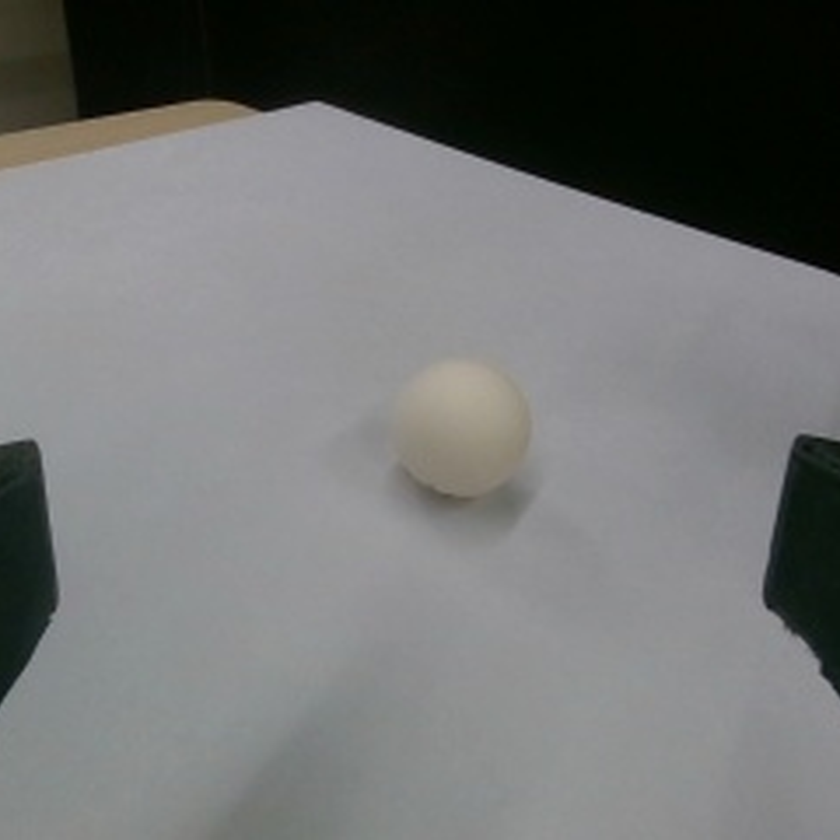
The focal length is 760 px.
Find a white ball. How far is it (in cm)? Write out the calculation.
Location: (463, 425)
Opposite edges: (397, 428), (530, 428)
Size in pixels = 530 − 397 = 133 px
True size ≈ 3.7 cm
Distance = focal length × true size / size in pixels = 760 × 3.7 / 133 = 21.1 cm
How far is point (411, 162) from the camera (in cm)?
46.7
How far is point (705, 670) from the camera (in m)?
0.19
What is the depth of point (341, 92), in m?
0.96
